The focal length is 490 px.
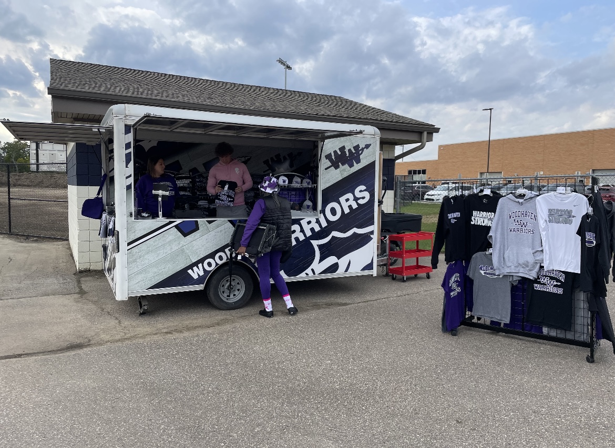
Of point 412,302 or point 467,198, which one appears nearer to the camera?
point 467,198

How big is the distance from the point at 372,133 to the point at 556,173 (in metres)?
41.3

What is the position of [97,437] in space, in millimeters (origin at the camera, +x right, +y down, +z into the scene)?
(-1380, 1401, 3221)

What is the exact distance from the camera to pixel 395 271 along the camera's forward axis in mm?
8445

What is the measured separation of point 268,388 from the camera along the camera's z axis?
13.2 ft

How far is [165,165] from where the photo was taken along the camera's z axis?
855 centimetres

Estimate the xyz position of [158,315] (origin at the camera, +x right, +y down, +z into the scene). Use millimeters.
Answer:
(-1903, 1165, 6258)

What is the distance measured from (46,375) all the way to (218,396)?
162 centimetres

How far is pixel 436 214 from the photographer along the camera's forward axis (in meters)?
20.9

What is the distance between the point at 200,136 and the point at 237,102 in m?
1.78

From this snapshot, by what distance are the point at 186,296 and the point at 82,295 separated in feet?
5.03

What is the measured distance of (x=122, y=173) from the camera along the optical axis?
5.66 m

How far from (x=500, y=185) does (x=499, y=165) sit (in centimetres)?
4675

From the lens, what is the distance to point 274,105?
10156 mm

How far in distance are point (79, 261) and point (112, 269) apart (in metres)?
2.93

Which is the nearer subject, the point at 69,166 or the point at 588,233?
the point at 588,233

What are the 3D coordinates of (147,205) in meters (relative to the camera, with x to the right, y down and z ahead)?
(-2.15, -0.24, 6.60)

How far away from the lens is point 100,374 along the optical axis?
4.29m

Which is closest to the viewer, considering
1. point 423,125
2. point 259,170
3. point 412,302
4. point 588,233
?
point 588,233

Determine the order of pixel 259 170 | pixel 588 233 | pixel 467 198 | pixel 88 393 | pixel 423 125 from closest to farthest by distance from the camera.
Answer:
1. pixel 88 393
2. pixel 588 233
3. pixel 467 198
4. pixel 259 170
5. pixel 423 125

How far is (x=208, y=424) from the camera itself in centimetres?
342

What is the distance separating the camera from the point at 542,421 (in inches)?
137

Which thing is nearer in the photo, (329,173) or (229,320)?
(229,320)
